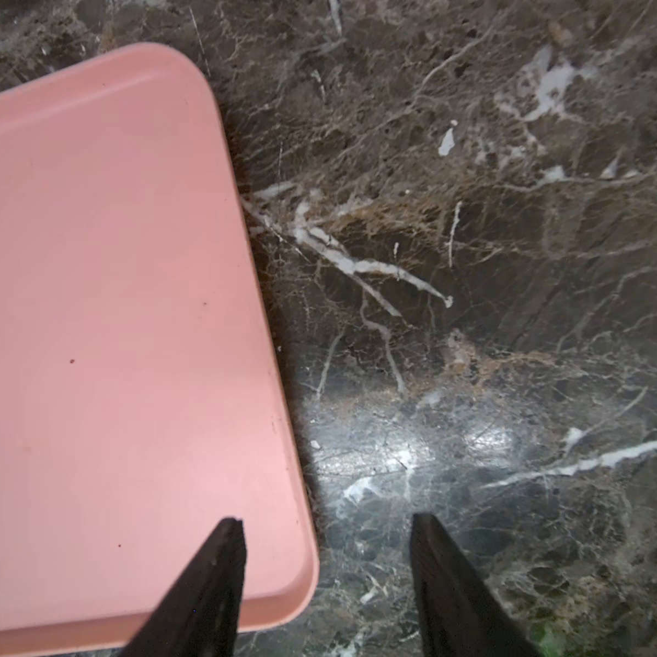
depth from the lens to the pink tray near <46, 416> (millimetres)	202
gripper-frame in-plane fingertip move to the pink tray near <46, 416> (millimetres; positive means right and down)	[-154, 45]
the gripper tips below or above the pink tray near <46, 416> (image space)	below
